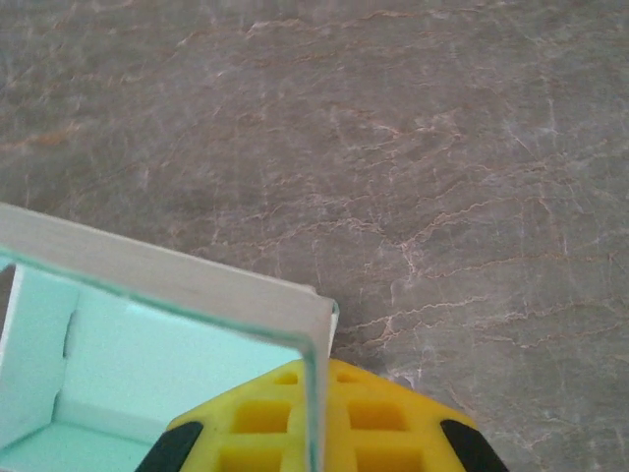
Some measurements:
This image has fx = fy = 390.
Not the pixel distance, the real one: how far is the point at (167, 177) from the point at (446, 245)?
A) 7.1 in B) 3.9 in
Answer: A
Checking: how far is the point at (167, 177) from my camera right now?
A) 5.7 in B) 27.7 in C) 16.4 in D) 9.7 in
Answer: D
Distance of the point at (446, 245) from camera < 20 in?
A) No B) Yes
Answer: B
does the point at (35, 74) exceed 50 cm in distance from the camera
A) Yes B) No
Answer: B
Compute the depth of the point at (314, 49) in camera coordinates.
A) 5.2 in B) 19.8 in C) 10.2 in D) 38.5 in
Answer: C
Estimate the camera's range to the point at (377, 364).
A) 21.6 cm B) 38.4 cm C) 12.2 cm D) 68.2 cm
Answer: A
